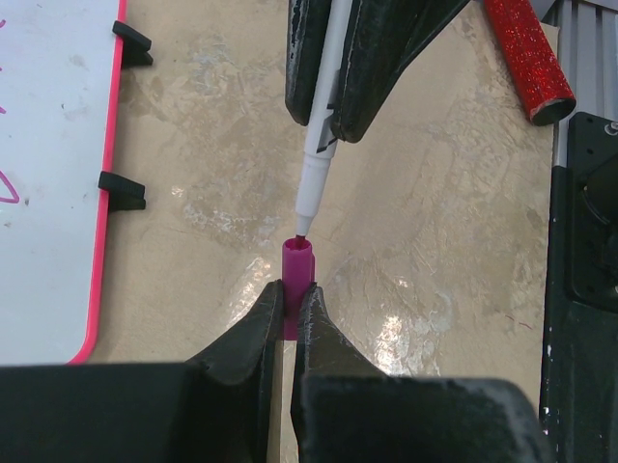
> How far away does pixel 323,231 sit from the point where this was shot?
Somewhere near 30.0 cm.
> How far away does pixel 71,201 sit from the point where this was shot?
Somewhere near 24.8 cm.
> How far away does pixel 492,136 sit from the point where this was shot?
Somewhere near 36.4 cm.
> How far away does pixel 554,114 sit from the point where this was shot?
Somewhere near 36.3 cm.
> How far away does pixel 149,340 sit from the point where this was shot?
Somewhere near 25.1 cm.
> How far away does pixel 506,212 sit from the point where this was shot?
Somewhere near 32.9 cm.
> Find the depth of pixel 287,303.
The depth is 14.4 cm.
